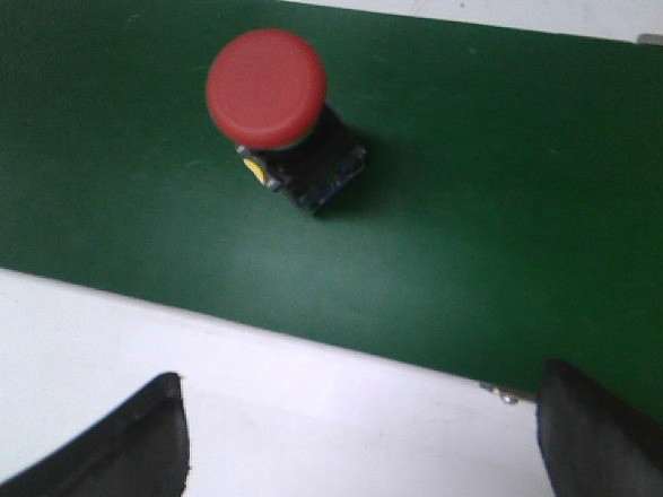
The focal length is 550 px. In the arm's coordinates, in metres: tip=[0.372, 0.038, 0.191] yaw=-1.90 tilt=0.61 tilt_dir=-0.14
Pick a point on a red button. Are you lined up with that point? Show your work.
Red button: at (267, 78)
Going straight down, the gripper lands at: (415, 398)
Gap right in the image ≈ -0.030 m
Gap up in the image ≈ 0.091 m
Image right, in the arm's axes = (cos(yaw), sin(yaw)) = (cos(-1.90), sin(-1.90)) = (-0.323, -0.946)
Image up, in the arm's axes = (-sin(yaw), cos(yaw)) = (0.946, -0.323)
Move = gap right × image right + gap up × image up = -0.030 × (-0.323, -0.946) + 0.091 × (0.946, -0.323) = (0.096, -0.001) m
Target = tip + move = (0.372, 0.038) + (0.096, -0.001) = (0.468, 0.037) m
Length of the move = √(0.096² + (-0.001)²) = 0.096 m
Lined up (within 0.02 m)? 0.096 ≥ 0.02, so no
